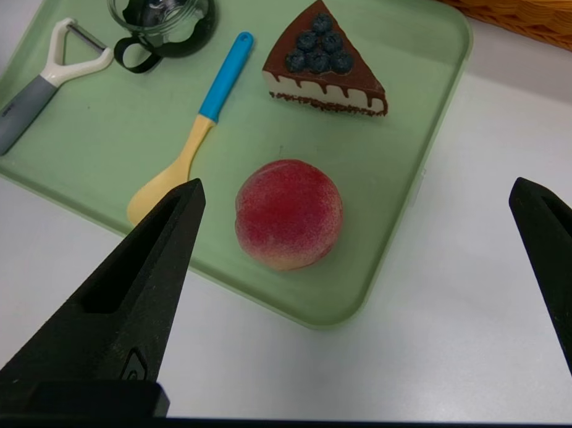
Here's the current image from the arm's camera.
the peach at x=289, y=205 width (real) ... 7 cm
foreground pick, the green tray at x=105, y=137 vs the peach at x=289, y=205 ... The peach
